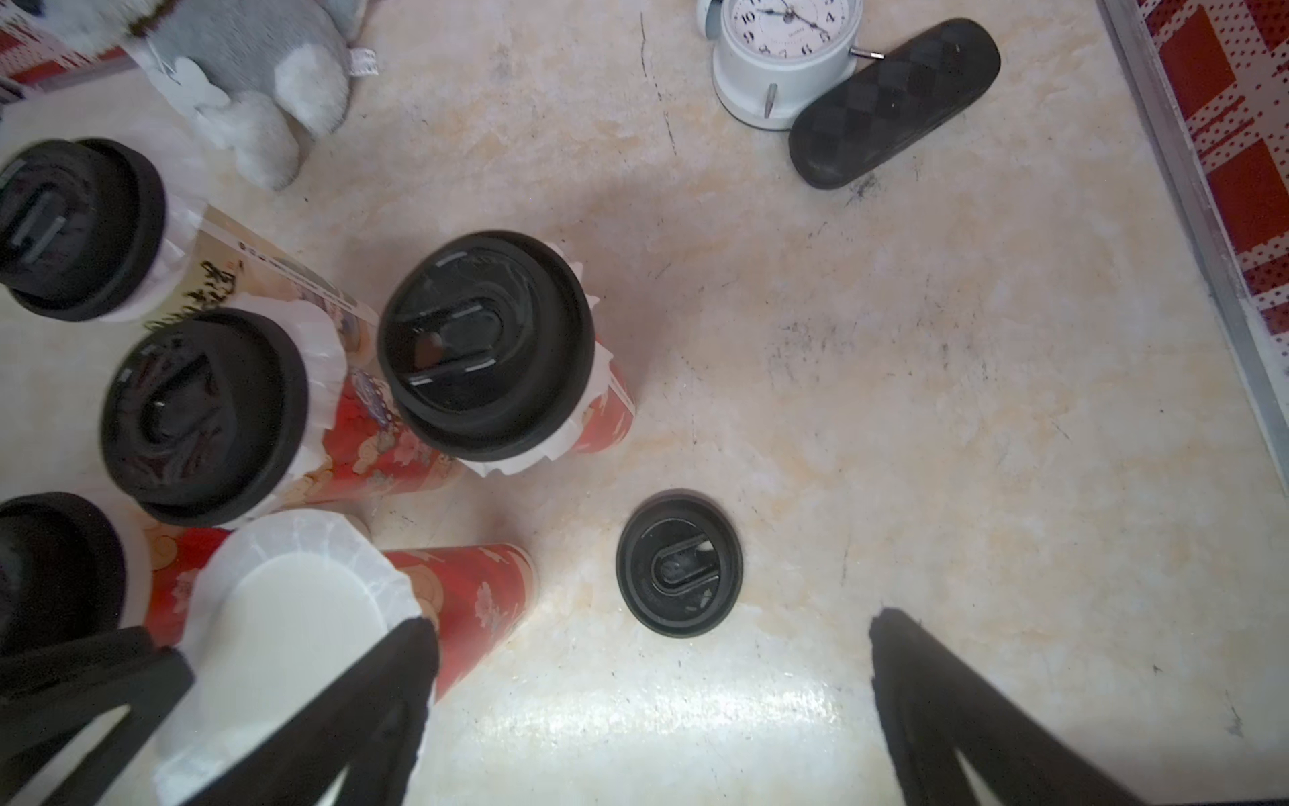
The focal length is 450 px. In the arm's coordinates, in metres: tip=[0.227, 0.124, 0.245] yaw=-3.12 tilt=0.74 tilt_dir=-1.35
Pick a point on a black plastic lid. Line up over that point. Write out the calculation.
Black plastic lid: pixel (677, 549)
Going straight down, the gripper lands at: (707, 565)
Error right in the picture: about -0.020 m
Error up in the picture: about 0.009 m
Picture right, in the arm's axes = (cos(yaw), sin(yaw)) = (cos(-3.12), sin(-3.12)) = (-1.000, -0.022)
Picture up, in the arm's axes = (-sin(yaw), cos(yaw)) = (0.022, -1.000)
Move = error right * picture right + error up * picture up = -0.020 * (-1.000, -0.022) + 0.009 * (0.022, -1.000) = (0.020, -0.009) m
Goal = tip + move = (0.227, 0.124) + (0.020, -0.009) = (0.247, 0.115) m
Distance to move = sqrt(0.020^2 + (-0.009)^2) = 0.022 m
Lined up to begin with (within 0.02 m)? 0.022 >= 0.02, so no
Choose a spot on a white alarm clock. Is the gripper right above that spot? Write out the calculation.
White alarm clock: pixel (781, 54)
Going straight down, the gripper lands at: (707, 565)
Error right in the picture: about 0.065 m
Error up in the picture: about 0.343 m
Picture right, in the arm's axes = (cos(yaw), sin(yaw)) = (cos(-3.12), sin(-3.12)) = (-1.000, -0.022)
Picture up, in the arm's axes = (-sin(yaw), cos(yaw)) = (0.022, -1.000)
Move = error right * picture right + error up * picture up = 0.065 * (-1.000, -0.022) + 0.343 * (0.022, -1.000) = (-0.057, -0.344) m
Goal = tip + move = (0.227, 0.124) + (-0.057, -0.344) = (0.170, -0.220) m
Distance to move = sqrt((-0.057)^2 + (-0.344)^2) = 0.349 m
Lined up (within 0.02 m)? 0.349 >= 0.02, so no
